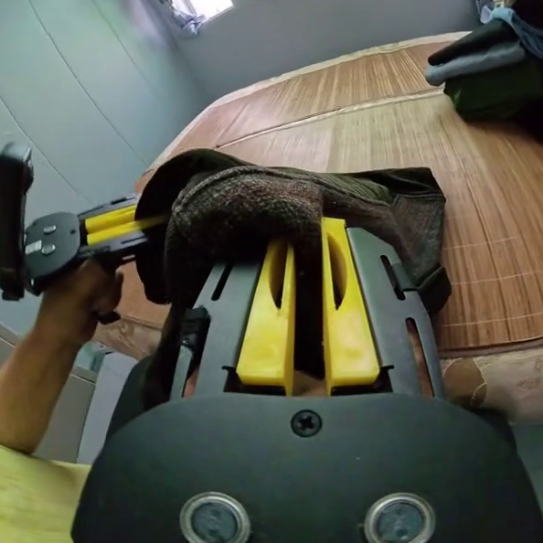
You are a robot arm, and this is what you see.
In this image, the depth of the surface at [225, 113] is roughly 110.2 cm.
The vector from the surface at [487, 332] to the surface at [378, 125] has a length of 52.1 cm.
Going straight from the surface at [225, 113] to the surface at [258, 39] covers 111.5 cm.
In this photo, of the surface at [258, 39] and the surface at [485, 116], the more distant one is the surface at [258, 39].
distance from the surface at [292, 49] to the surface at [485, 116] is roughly 183.7 cm
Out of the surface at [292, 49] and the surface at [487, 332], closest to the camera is the surface at [487, 332].
